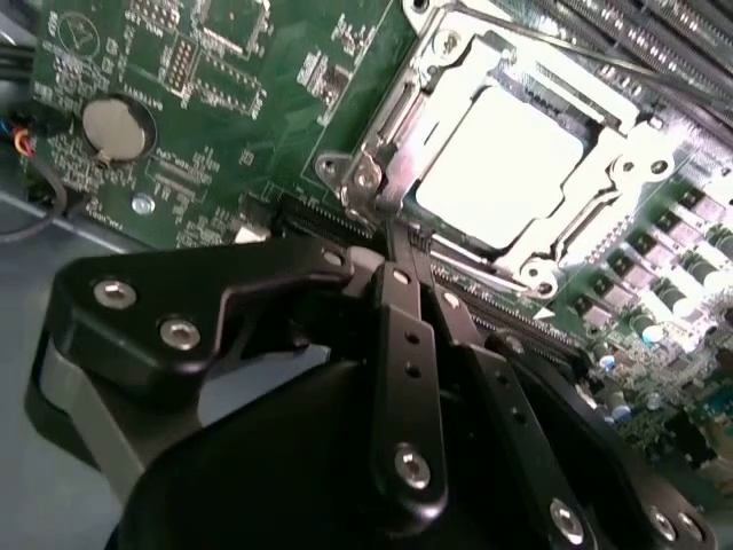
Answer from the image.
Need depth of the green motherboard near [230, 138] from the camera. In inches, please. Tell me briefly.

The green motherboard near [230, 138] sits about 5.9 in away.

Need depth of the thin metal lever near [550, 40] from the camera. In inches, please. Tell me briefly.

The thin metal lever near [550, 40] sits about 5.1 in away.

Need depth of the coin battery near [116, 128] from the camera. In inches, please. Tell me briefly.

The coin battery near [116, 128] sits about 5.7 in away.

Need depth of the cpu cover near [629, 142] from the camera. In inches, please. Tell me briefly.

The cpu cover near [629, 142] sits about 5.6 in away.

